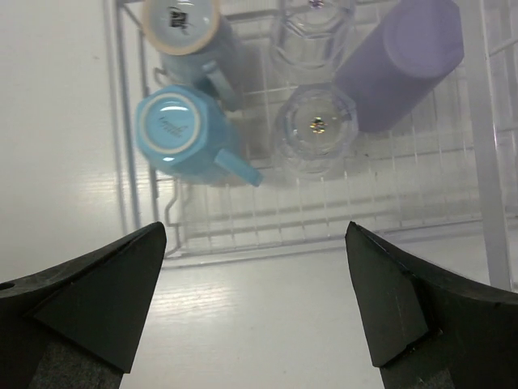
the lavender tumbler at pixel (402, 65) offset from fingertips along pointing direction: 129 mm
fingertip-to-lavender tumbler at pixel (402, 65) lateral offset: right by 100 mm
